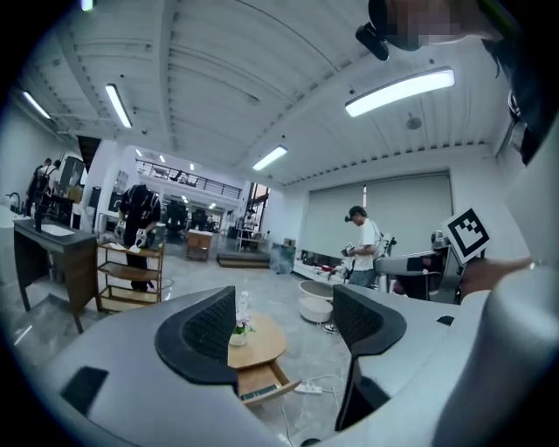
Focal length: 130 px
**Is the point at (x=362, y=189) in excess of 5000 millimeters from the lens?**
nope

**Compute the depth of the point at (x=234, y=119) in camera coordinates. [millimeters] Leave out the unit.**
1828

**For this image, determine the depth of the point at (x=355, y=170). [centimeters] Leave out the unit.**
257

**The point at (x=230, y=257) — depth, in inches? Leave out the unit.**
133

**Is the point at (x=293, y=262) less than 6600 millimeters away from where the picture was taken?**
yep

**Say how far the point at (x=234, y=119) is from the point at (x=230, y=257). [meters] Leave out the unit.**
3.19

